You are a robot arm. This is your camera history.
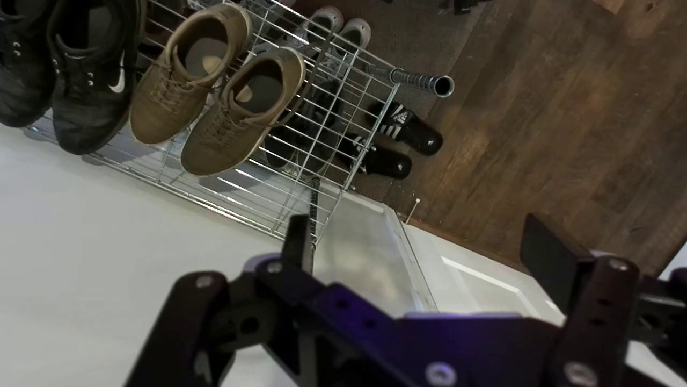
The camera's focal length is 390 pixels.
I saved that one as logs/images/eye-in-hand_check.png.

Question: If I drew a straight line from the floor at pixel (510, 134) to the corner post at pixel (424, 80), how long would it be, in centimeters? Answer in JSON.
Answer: {"estimate_cm": 103.1}

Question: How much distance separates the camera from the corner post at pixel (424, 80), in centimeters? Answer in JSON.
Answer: {"estimate_cm": 49.1}

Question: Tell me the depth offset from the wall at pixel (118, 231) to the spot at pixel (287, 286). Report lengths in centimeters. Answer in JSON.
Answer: {"estimate_cm": -54.0}

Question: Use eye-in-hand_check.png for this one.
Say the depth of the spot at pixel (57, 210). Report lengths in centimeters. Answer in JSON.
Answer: {"estimate_cm": 62.6}

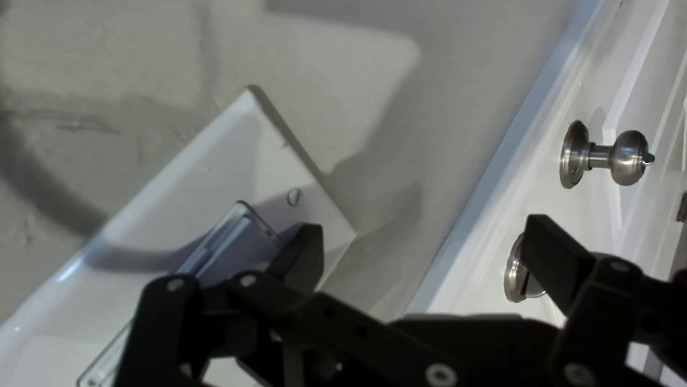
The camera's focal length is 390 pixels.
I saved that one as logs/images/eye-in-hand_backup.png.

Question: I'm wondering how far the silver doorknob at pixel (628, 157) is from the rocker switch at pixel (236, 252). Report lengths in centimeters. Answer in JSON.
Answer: {"estimate_cm": 37.1}

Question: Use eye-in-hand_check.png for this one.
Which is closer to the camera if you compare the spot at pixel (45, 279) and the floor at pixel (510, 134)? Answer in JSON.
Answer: {"estimate": "spot at pixel (45, 279)"}

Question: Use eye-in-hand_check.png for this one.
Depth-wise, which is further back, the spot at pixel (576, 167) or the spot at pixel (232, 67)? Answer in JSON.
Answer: {"estimate": "spot at pixel (576, 167)"}

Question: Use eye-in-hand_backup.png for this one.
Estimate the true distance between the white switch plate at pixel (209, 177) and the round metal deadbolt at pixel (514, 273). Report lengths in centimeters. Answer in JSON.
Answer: {"estimate_cm": 28.0}

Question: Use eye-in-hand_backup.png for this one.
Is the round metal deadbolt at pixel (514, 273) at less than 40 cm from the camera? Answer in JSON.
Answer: {"estimate": true}

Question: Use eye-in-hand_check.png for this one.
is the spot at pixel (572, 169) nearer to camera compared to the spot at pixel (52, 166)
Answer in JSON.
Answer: {"estimate": false}

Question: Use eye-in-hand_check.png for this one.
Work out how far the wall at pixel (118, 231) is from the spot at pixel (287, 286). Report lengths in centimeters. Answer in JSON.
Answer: {"estimate_cm": 64.9}

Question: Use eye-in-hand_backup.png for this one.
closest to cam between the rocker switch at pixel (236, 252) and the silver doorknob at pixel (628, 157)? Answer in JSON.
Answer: {"estimate": "rocker switch"}

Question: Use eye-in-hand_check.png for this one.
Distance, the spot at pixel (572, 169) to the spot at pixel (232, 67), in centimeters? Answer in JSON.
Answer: {"estimate_cm": 131.0}

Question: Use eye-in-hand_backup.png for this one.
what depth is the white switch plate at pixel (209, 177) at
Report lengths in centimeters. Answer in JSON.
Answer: {"estimate_cm": 12.2}

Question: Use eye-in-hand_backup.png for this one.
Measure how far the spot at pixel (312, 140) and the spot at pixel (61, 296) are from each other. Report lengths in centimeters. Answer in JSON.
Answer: {"estimate_cm": 9.2}

